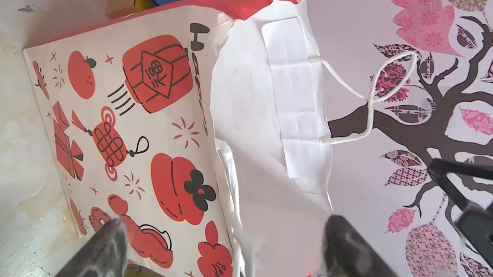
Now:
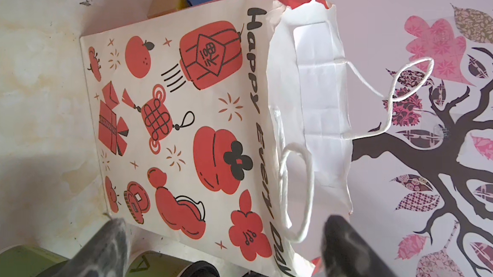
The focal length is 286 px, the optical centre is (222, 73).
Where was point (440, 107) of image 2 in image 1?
[429, 80]
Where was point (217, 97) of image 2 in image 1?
[170, 122]
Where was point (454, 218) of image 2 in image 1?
[442, 191]
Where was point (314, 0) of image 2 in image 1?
out of view
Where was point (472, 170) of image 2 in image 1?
[460, 143]
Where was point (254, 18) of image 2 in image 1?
[196, 36]
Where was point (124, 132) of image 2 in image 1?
[79, 156]
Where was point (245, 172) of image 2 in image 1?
[209, 202]
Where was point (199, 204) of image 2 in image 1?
[165, 233]
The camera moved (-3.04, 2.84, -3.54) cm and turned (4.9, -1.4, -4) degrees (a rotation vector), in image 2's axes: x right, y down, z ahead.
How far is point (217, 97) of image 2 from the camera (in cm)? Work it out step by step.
Match in image 1: (170, 122)
Lens distortion: small
Without the rotation = (170, 122) rotated by (-4.9, 1.4, 4) degrees = (172, 144)
Shift in y = 144 - 97 = 47 px
Pixels from centre = 144 - 73 = 71 px
Depth = (focal length · move down - pixels from centre · move ahead) / shift = (286 · 2.84 - 71 · (-3.54)) / 47 = (812.24 - (-251.34)) / 47 = 1063.58 / 47 = 22.6 cm
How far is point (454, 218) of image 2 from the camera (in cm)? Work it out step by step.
Match in image 1: (442, 191)
Lens distortion: small, but non-square pixels can throw off triangulation
Depth ≈ 59.9 cm
